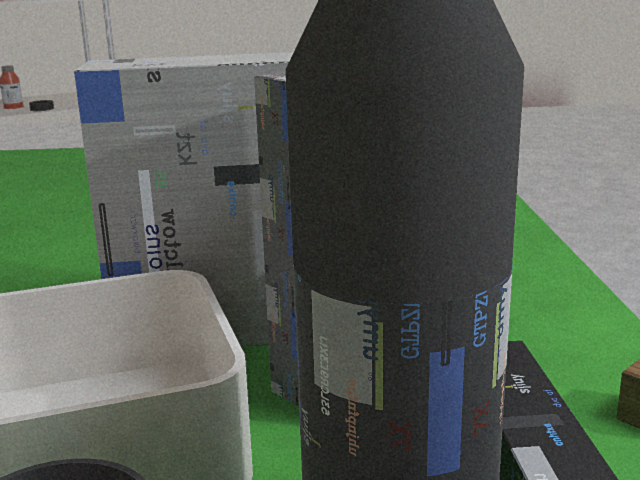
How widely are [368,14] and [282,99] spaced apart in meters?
0.183

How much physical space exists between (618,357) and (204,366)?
29.2cm

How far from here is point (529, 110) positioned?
4.676 metres

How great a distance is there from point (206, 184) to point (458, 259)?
0.968ft

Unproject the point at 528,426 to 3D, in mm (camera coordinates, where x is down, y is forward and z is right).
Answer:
(97, 403, 108)

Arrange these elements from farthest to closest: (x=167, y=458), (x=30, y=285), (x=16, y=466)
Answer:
1. (x=30, y=285)
2. (x=167, y=458)
3. (x=16, y=466)

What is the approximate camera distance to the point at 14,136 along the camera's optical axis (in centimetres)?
435.9

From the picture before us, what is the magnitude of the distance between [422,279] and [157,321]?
30.9cm

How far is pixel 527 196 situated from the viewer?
3018mm

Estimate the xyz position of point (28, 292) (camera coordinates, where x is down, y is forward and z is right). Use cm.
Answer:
(3.4, 50.5, -19.0)

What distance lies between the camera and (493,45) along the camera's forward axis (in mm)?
260

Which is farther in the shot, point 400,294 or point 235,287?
point 235,287

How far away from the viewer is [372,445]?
0.976 feet

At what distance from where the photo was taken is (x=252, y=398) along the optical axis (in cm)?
51.1

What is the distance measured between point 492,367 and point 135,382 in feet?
0.994

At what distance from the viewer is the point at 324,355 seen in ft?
0.975

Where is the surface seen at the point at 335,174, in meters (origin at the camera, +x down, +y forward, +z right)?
(-0.023, 0.268, 0.005)

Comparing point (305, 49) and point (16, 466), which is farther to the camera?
point (16, 466)

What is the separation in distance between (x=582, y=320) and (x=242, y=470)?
31.7cm

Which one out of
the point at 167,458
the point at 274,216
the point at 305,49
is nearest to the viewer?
the point at 305,49

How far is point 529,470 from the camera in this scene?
0.368 meters

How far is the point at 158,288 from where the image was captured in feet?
1.746
